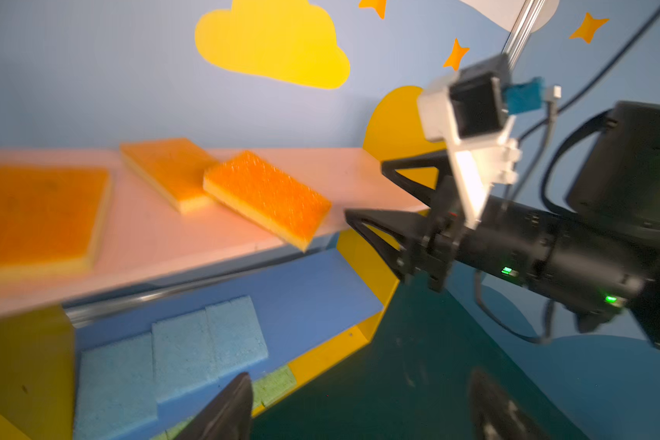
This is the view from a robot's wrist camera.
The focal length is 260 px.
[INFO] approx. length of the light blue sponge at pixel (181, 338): 11.3 centimetres
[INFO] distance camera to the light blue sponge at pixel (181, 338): 40.0 centimetres
